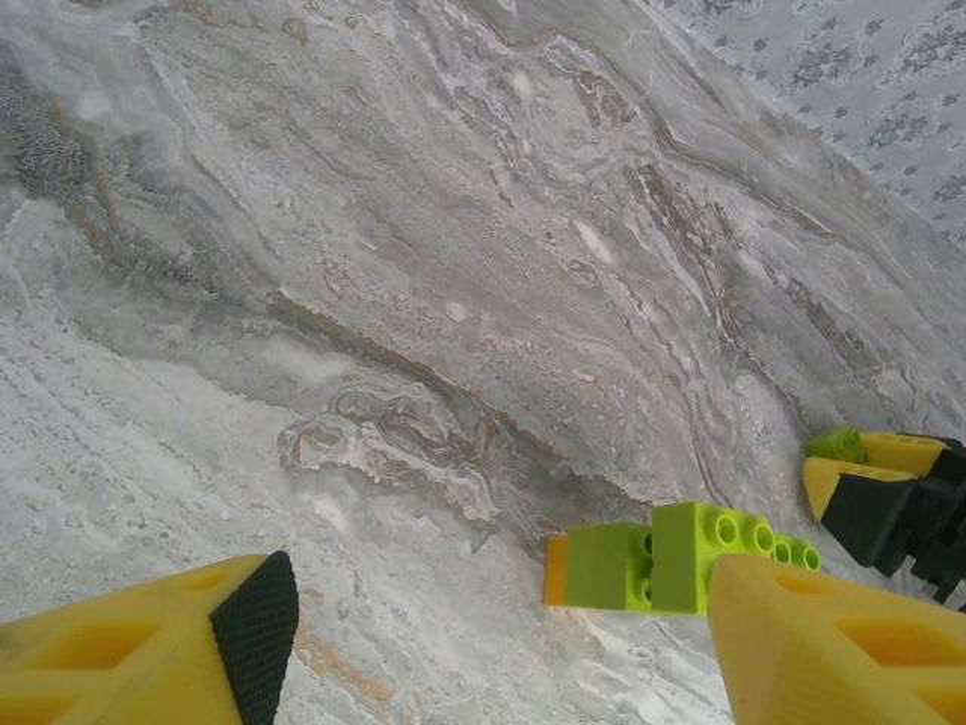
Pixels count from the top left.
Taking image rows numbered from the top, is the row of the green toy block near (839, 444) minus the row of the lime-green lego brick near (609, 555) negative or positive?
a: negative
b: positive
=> a
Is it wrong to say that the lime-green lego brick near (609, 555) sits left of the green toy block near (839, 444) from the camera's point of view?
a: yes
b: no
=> b
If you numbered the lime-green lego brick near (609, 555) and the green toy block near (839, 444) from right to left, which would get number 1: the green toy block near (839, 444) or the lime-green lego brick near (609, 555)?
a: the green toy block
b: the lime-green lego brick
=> a
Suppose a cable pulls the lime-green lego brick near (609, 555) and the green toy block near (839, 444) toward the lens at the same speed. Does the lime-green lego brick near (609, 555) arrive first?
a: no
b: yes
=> b
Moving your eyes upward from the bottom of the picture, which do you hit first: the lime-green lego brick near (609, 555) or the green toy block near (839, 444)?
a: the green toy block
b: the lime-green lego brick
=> b
